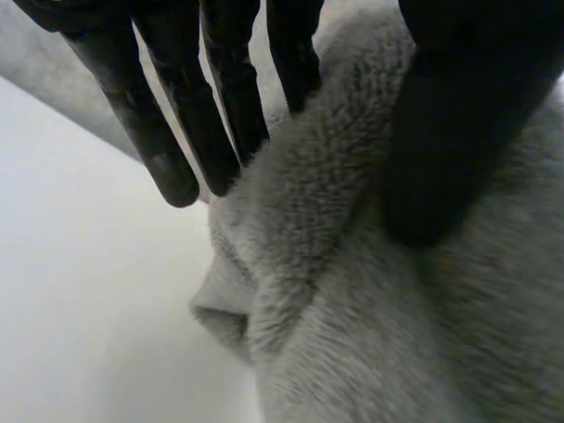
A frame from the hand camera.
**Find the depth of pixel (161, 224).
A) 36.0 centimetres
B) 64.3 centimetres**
A

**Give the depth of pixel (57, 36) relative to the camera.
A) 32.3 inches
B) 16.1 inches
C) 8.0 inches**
B

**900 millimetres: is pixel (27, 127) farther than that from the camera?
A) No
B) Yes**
A

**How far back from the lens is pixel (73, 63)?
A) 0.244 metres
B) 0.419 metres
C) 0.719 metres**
B

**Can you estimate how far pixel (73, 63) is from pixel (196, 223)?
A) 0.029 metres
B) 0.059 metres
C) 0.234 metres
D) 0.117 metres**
C

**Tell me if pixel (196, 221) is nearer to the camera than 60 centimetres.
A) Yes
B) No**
A

